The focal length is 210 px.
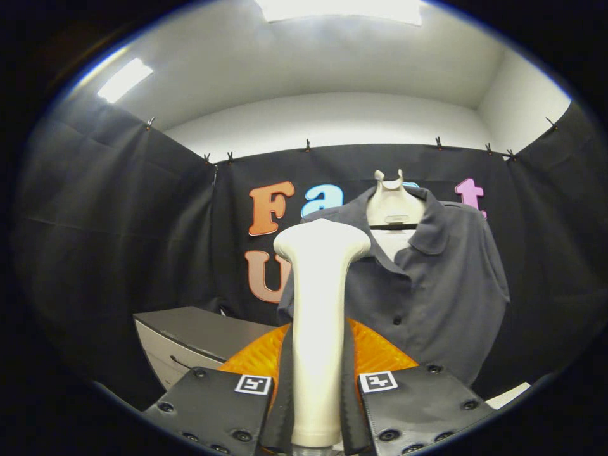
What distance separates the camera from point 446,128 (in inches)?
55.92

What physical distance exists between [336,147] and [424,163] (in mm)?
543

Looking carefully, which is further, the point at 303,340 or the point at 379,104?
the point at 379,104

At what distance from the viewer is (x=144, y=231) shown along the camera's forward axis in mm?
830

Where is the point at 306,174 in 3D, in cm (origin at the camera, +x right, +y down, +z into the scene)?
(1.4, -36.4, 119.2)

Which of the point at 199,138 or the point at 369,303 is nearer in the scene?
the point at 369,303

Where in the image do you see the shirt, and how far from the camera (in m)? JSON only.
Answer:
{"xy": [430, 285], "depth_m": 0.314}

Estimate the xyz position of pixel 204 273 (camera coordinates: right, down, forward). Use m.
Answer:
(-0.633, 0.322, 1.184)

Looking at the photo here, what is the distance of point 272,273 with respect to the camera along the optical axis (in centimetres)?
110.5

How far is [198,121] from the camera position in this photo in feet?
6.946

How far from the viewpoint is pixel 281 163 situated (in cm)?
127.0

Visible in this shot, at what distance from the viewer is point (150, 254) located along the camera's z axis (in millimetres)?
858

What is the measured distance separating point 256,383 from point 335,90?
2.520 meters

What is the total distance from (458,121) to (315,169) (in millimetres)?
1761

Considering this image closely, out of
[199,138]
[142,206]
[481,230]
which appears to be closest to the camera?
[481,230]

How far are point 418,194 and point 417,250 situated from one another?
0.498 feet

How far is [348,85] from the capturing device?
5.521 feet

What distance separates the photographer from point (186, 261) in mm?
1096

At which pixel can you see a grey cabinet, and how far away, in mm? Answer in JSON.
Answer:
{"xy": [189, 335], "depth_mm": 471}

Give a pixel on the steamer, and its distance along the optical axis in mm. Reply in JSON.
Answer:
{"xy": [318, 329], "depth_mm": 107}

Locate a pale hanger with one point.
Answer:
(393,204)
